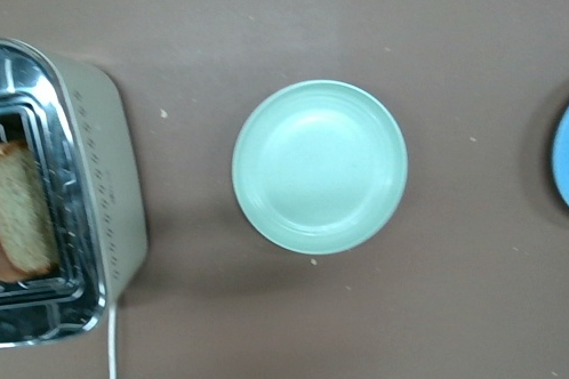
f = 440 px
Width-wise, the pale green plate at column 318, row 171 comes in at 199 millimeters.
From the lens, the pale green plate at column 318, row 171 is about 524 millimeters away.
